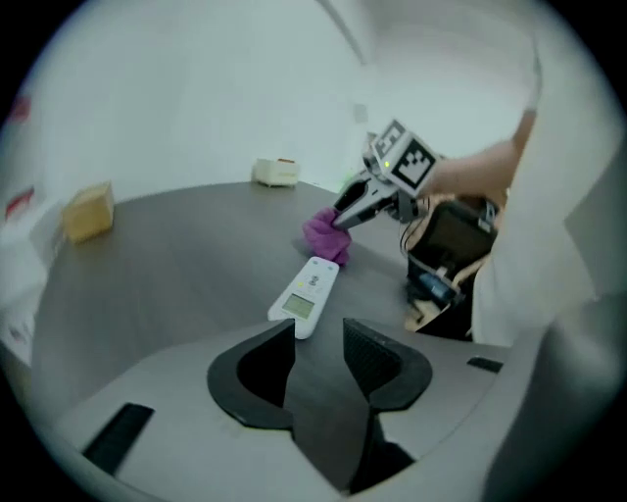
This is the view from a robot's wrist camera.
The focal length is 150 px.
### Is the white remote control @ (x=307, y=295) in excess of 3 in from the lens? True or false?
true

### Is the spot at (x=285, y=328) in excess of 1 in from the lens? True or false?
true

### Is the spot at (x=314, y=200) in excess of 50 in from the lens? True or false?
false

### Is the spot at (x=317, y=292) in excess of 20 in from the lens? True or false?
false

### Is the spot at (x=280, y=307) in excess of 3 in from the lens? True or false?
true

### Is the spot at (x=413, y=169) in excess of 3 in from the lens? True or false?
true

